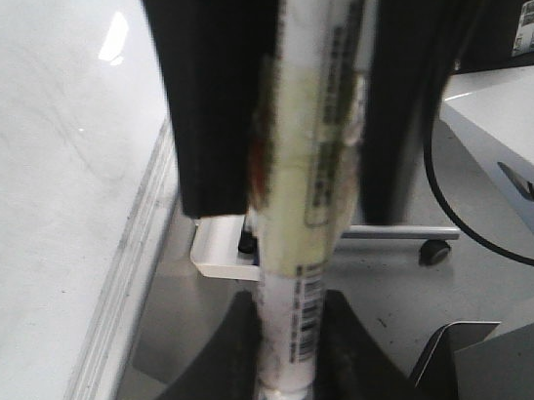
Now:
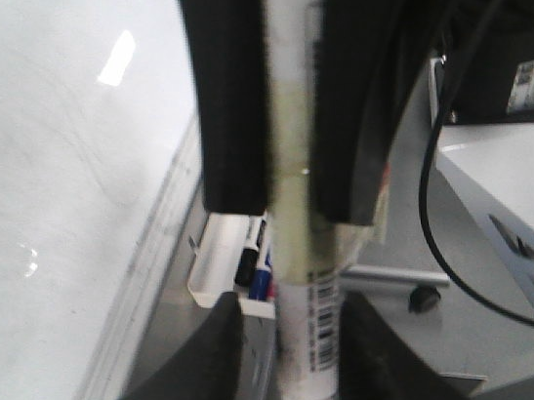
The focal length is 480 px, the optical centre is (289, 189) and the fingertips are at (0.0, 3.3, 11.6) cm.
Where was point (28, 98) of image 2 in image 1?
[2, 77]
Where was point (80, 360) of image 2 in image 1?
[75, 339]
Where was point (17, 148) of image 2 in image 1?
out of view
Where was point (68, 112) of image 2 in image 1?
[46, 89]
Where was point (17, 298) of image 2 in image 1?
[0, 282]
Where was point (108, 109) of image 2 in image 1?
[90, 84]
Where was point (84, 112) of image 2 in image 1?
[63, 88]
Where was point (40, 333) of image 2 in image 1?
[28, 315]
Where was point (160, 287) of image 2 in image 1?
[155, 260]
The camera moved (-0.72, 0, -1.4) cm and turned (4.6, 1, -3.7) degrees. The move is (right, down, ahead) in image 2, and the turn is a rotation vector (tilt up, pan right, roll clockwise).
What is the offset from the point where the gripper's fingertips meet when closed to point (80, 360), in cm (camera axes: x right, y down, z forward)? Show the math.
Same point in image 1: (75, 339)
Lens distortion: small
With the camera's turn undone = (75, 339) rotated by (-4.6, -1, 3.7) degrees = (48, 369)
Shift in x = 48 - 80 = -32 px
Pixels from centre = 48 - 289 = -241 px
Depth = (focal length * move right - pixels from centre * move ahead) / shift = (480 * (-0.72) - (-241) * (-1.4)) / (-32) = (-345.6 - 337.4) / (-32) = -683 / (-32) = 21.3 cm
Right of the camera = (x - centre x) * depth / focal length = (80 - 289) * 21.3 / 480 = -9.3 cm
Down from the camera = (y - centre y) * depth / focal length = (360 - 189) * 21.3 / 480 = 7.6 cm
Offset = (right, down, depth) - fingertips = (-9.3, 7.6, 21.3) - (0.0, 3.3, 11.6) = (-9.3, 4.3, 9.7) cm
Between the fingers? no
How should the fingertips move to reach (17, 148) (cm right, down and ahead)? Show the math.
Same point in image 1: out of view, so can't triangulate
Estimated depth ≈ 23.3 cm
Right of the camera = (x - centre x) * depth / focal length = (17 - 289) * 23.3 / 480 = -13.2 cm
Down from the camera = (y - centre y) * depth / focal length = (148 - 189) * 23.3 / 480 = -2.0 cm
Offset = (right, down, depth) - fingertips = (-13.2, -2.0, 23.3) - (0.0, 3.3, 11.6) = (-13.2, -5.3, 11.7) cm
Between the fingers? no
